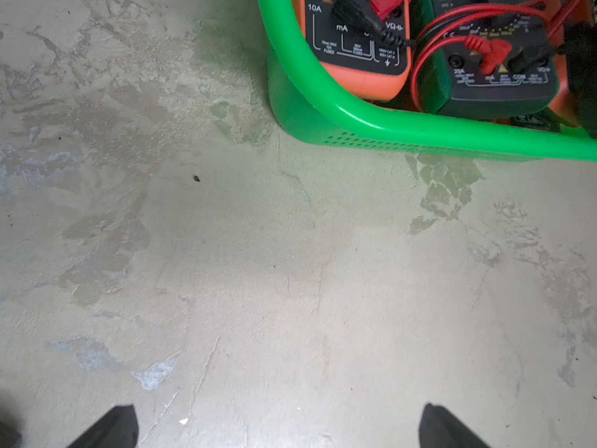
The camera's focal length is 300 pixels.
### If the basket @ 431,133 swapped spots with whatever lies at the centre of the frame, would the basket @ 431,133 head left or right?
left

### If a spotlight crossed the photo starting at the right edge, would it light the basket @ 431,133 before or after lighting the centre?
before

